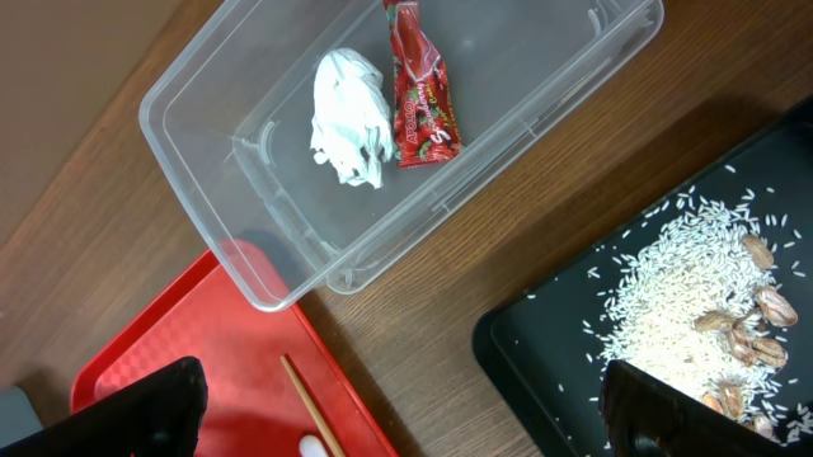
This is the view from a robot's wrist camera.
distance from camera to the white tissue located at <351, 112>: 31.9 cm
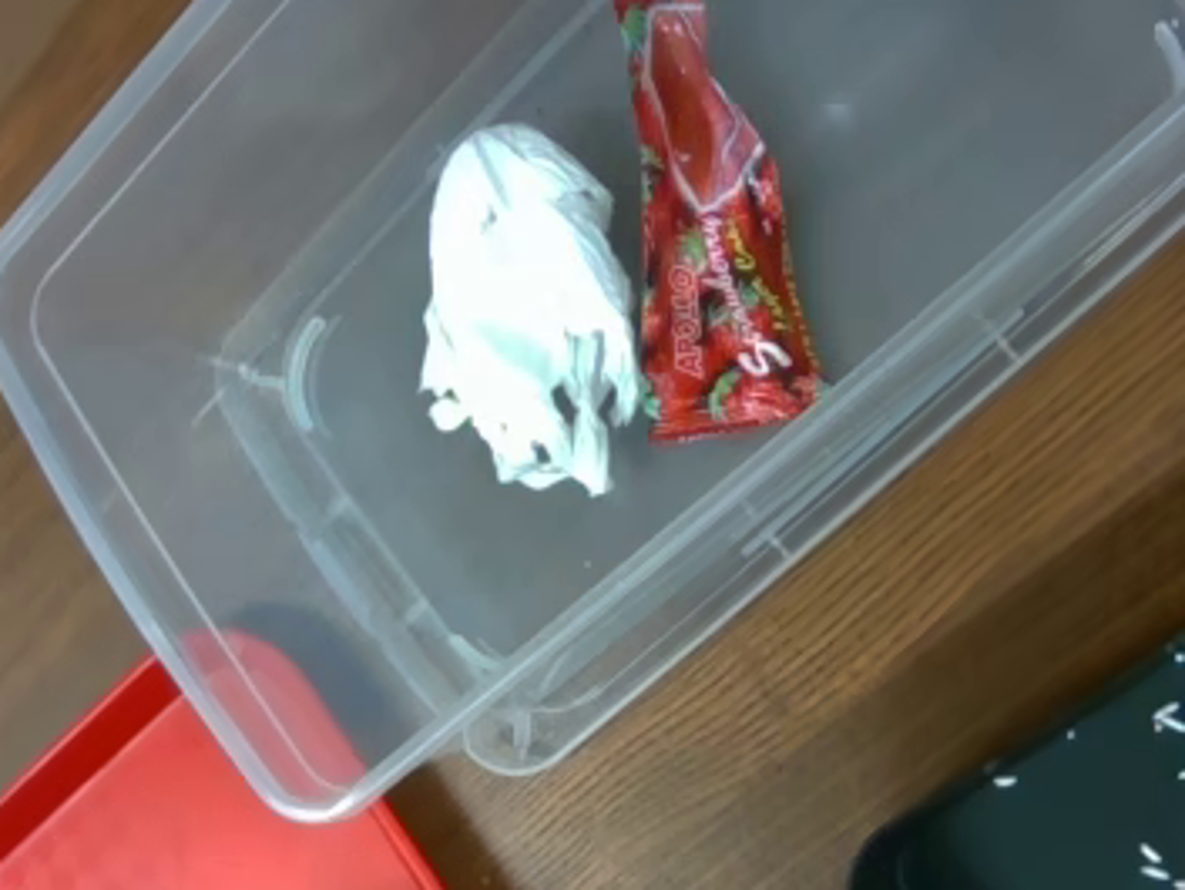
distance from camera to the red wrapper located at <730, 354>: 31.1 cm
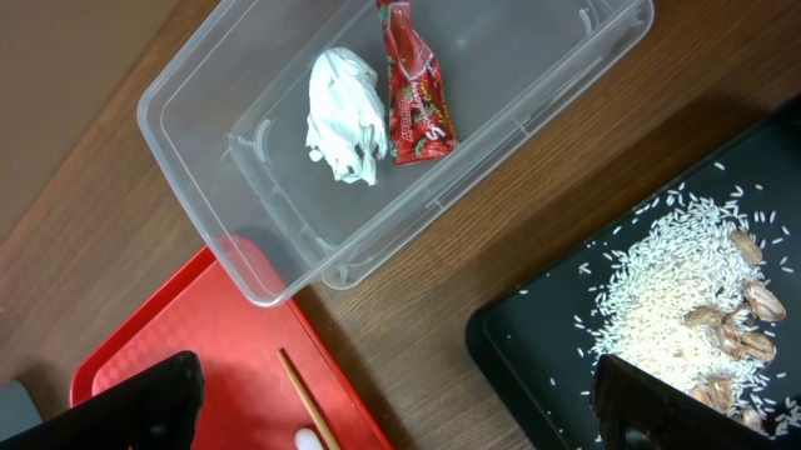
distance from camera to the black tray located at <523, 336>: 30.6 cm
